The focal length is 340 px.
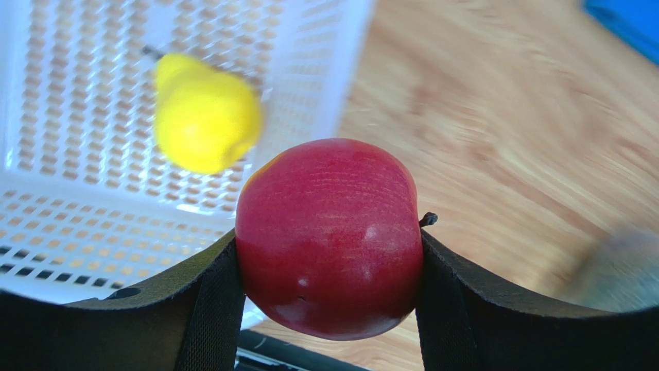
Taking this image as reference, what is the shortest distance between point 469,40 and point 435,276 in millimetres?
273

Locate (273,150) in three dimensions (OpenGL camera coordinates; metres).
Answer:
(-0.050, 0.032, -0.278)

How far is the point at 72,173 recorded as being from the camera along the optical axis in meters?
0.271

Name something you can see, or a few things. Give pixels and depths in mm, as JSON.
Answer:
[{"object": "red fruit", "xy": [329, 224], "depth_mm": 107}, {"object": "white basket", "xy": [77, 224], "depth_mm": 242}, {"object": "yellow fruit", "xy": [205, 116], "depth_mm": 212}]

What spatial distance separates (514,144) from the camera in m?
0.343

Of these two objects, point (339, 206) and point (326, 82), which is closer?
point (339, 206)

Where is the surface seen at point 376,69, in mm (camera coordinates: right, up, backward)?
(38, 107, -300)

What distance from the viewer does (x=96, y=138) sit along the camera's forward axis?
0.883ft

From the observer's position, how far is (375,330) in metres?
0.117

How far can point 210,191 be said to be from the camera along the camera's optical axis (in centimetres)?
29.3

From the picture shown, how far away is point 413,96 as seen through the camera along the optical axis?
12.27 inches

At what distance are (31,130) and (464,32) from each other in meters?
0.372

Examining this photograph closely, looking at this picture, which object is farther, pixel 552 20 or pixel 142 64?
pixel 552 20

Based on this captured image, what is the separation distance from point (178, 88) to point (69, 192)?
0.450 ft

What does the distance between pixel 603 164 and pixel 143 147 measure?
468mm

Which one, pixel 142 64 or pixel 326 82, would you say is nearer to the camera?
pixel 326 82

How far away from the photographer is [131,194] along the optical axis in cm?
28.2

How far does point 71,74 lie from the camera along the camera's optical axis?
0.253 metres
